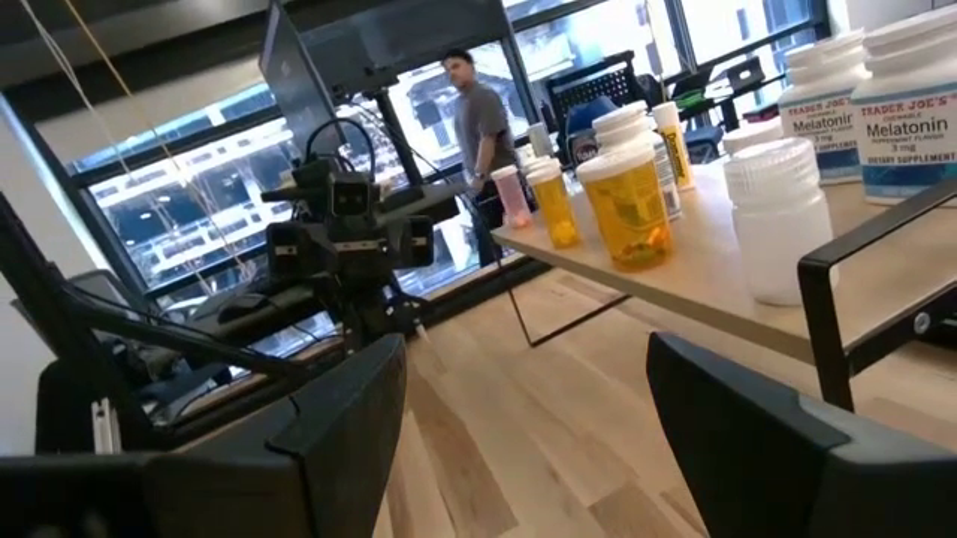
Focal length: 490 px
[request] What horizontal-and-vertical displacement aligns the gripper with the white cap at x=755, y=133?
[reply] right 117mm / up 35mm
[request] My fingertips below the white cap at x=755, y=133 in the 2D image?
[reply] yes
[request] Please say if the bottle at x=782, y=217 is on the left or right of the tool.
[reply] right
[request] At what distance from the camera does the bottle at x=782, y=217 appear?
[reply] 184mm
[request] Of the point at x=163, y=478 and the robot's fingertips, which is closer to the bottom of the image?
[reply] the point at x=163, y=478
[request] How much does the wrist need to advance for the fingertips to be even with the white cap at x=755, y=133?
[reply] 143mm
